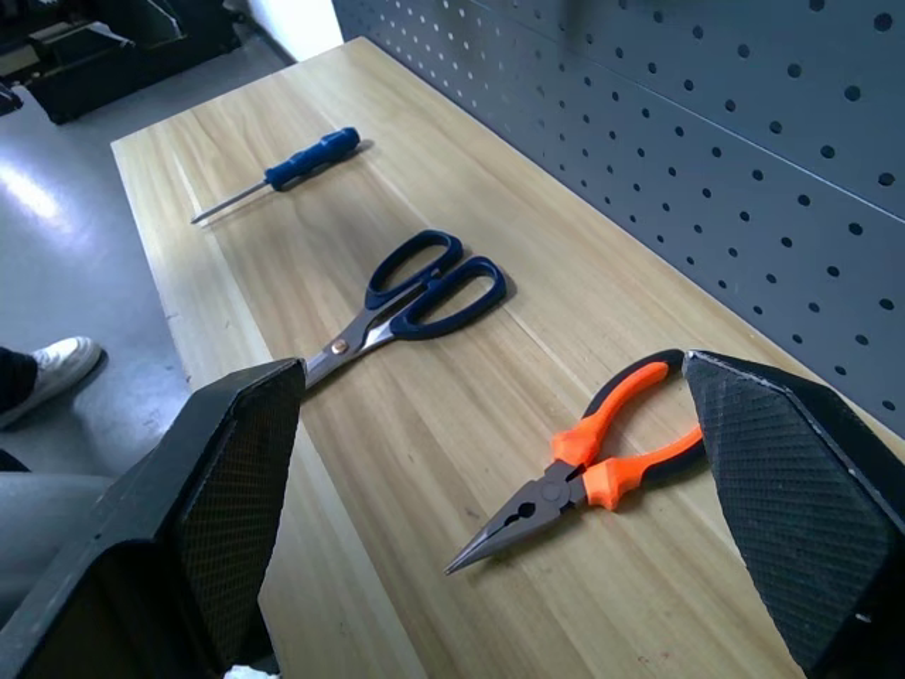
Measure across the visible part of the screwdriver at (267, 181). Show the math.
Real size ≈ 15.4 cm
Edge pixels: (191, 222), (357, 134)
Apparent size = √((357 − 191)² + (222 − 134)²) = 188 px
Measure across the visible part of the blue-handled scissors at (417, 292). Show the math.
Real size ≈ 11.5 cm
Edge pixels: (321, 349), (481, 256)
Apparent size = √((481 − 321)² + (349 − 256)²) = 185 px
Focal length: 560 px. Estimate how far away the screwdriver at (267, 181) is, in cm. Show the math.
Distance from the camera = focal length × real size ÷ apparent size = 560 × 15.4 ÷ 188 = 45.9 cm
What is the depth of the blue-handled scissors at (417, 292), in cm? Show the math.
Distance from the camera = focal length × real size ÷ apparent size = 560 × 11.5 ÷ 185 = 34.8 cm
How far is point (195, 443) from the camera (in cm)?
6.8
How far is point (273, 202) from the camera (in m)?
0.452
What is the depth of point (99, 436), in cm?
119.6
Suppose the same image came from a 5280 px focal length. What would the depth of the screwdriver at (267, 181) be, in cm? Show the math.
Distance from the camera = focal length × real size ÷ apparent size = 5280 × 15.4 ÷ 188 = 432.5 cm
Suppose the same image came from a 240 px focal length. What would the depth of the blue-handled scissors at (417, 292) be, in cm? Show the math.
Distance from the camera = focal length × real size ÷ apparent size = 240 × 11.5 ÷ 185 = 14.9 cm
